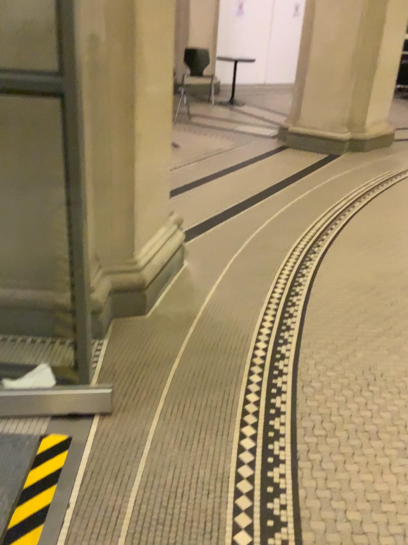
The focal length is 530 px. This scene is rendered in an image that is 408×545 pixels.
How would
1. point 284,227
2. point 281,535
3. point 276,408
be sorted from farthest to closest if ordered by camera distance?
point 284,227 → point 276,408 → point 281,535

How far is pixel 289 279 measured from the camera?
3062mm

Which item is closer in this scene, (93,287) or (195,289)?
(93,287)

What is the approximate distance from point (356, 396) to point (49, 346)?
1306mm

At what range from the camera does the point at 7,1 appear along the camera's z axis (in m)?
1.87

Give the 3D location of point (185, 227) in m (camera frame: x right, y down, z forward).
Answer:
(-0.13, -0.31, 3.67)

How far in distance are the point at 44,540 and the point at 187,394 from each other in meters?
0.76

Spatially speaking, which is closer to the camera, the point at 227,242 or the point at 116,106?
the point at 116,106

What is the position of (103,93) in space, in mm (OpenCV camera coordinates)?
(-426, -756, 2200)

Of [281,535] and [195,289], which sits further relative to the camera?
[195,289]

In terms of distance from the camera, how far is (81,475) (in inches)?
67.1

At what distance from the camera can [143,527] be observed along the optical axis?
1.56 metres

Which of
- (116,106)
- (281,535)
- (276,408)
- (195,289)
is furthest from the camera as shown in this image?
(195,289)

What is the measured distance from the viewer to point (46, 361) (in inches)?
86.8

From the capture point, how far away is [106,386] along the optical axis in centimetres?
208

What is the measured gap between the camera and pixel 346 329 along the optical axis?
260 centimetres

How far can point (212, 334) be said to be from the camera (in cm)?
249

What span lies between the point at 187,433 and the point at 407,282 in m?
1.81

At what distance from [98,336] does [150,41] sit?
132 cm

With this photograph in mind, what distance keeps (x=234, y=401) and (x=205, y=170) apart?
3216 mm

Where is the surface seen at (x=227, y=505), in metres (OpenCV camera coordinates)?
(0.07, 0.72, 1.64)

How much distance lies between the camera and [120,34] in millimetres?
2155

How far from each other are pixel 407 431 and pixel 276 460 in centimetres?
54
